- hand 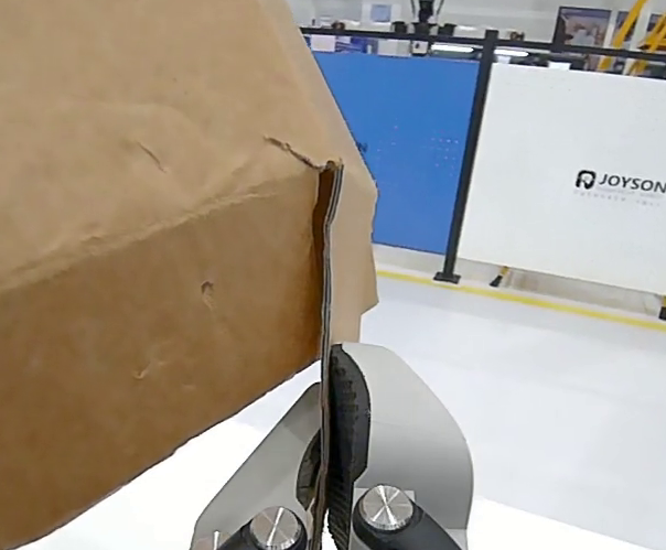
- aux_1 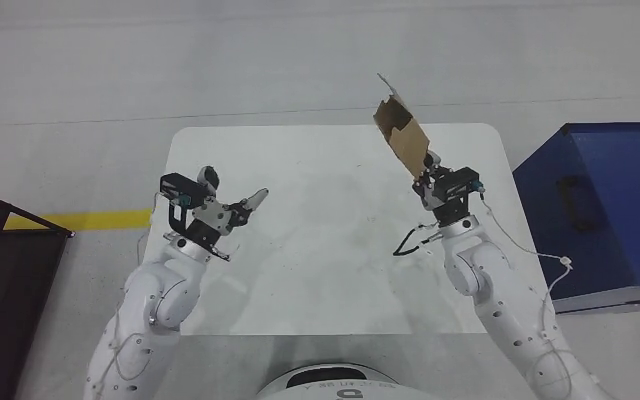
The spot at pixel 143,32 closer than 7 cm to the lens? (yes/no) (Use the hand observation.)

No

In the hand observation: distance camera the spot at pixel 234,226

Around 10.8 cm.

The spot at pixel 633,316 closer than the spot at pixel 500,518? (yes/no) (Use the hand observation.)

No

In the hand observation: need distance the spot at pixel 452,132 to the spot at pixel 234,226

Roughly 283.2 cm.

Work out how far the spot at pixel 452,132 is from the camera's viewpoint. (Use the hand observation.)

Maybe 280.5 cm.

